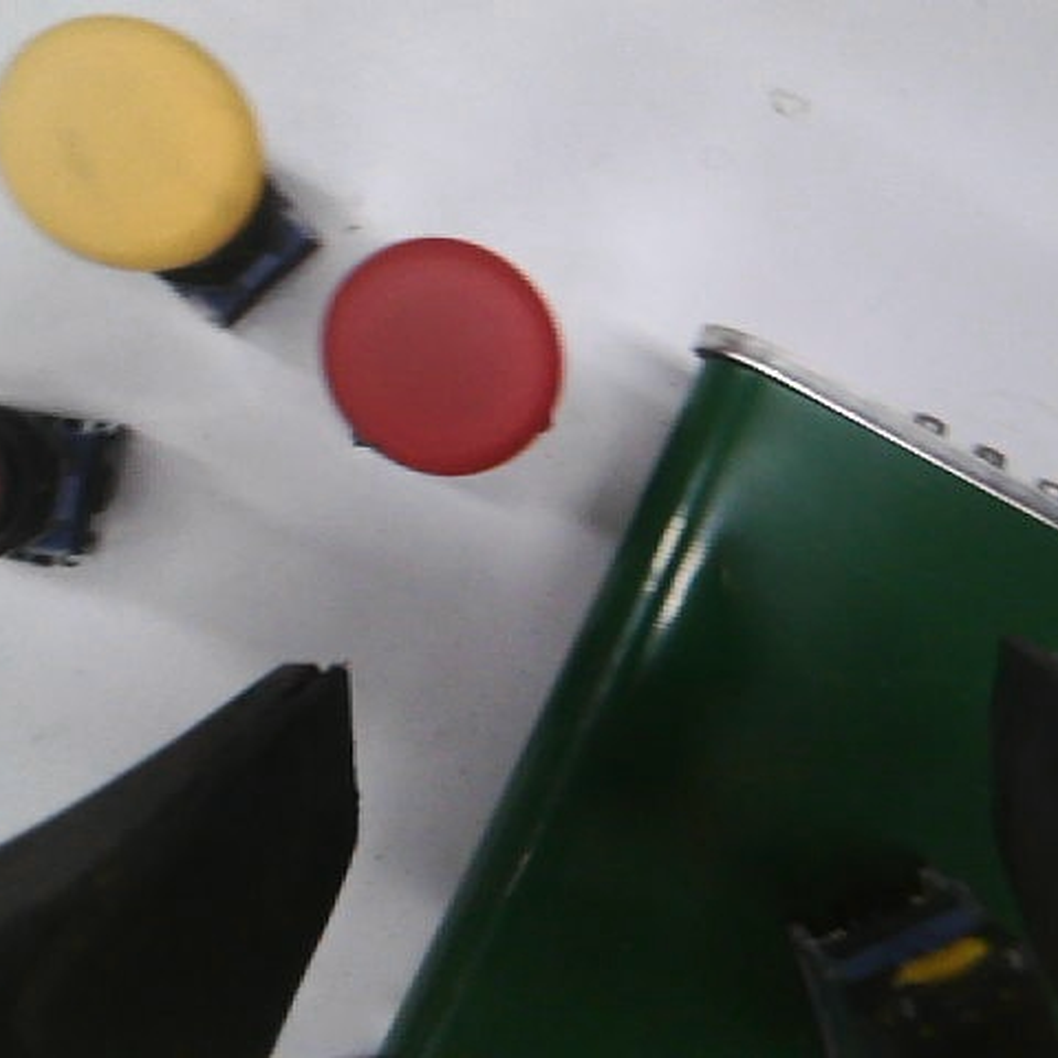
From the lens, the red button at (441, 351) is about 18 cm away.
To grasp the red button at (441, 351), the gripper must open about 4 cm.
In camera coordinates, the yellow button at (128, 148) has a depth of 16 cm.
